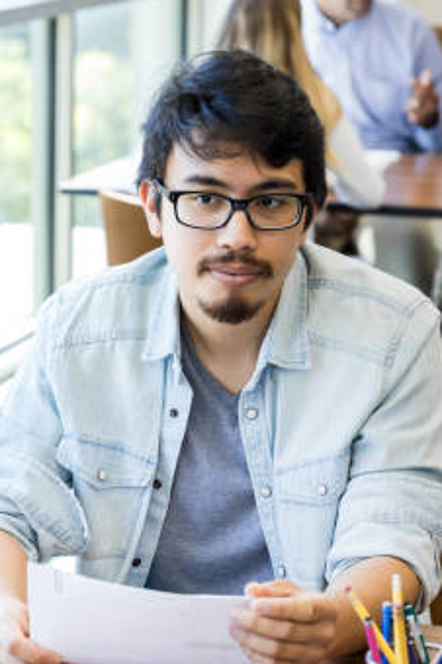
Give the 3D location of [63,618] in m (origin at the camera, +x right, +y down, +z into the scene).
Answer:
(-0.14, 0.26, 1.55)

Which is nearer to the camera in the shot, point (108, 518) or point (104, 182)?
point (108, 518)

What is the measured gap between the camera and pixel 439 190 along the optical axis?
4.31 m

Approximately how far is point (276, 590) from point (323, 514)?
291mm

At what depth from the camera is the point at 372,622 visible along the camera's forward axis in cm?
144

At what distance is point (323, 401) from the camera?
1.84m

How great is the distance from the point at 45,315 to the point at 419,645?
0.67 meters

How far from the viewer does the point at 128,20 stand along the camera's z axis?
543cm

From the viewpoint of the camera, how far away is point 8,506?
1.84m

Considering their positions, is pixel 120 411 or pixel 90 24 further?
pixel 90 24

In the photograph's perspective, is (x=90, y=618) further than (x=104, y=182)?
No

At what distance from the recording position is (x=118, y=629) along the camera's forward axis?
5.06 ft

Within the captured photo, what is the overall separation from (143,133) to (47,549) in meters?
0.48

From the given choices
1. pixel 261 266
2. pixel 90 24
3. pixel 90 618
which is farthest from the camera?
pixel 90 24

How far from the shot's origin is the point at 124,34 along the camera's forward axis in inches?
213

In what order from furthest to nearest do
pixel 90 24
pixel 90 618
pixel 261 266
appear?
pixel 90 24, pixel 261 266, pixel 90 618

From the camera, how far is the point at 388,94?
17.1ft

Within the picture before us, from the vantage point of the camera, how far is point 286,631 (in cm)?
150

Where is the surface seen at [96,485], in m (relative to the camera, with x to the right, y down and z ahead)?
(-0.13, 0.17, 1.87)

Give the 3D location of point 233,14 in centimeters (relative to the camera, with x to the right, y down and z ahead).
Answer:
(3, -78, 426)

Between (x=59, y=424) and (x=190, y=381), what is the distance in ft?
0.50

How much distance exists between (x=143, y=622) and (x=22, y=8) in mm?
3122

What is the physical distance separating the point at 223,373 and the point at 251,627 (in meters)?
0.46
